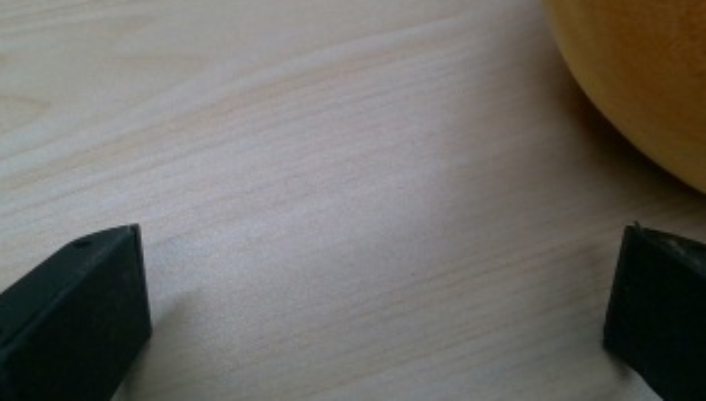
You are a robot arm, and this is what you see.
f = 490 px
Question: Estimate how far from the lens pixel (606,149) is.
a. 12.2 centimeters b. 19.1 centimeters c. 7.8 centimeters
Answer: a

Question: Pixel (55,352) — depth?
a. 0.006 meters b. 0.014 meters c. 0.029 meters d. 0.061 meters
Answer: d

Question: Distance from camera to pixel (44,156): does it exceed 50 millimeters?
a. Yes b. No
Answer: a

